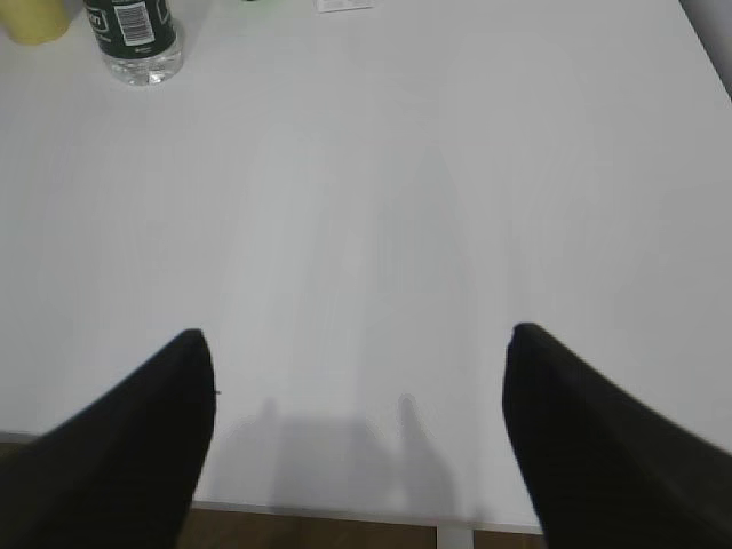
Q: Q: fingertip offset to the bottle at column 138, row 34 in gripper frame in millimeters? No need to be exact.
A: 149 mm left; 49 mm up; 324 mm forward
